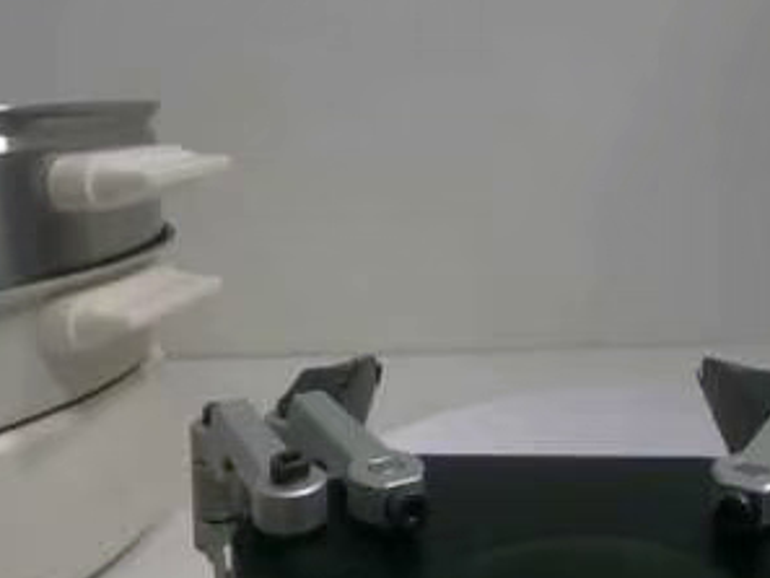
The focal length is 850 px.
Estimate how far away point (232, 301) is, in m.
0.72
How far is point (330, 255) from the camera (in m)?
0.71
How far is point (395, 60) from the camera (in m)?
0.69
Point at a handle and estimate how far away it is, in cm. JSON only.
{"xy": [110, 180], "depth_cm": 34.8}
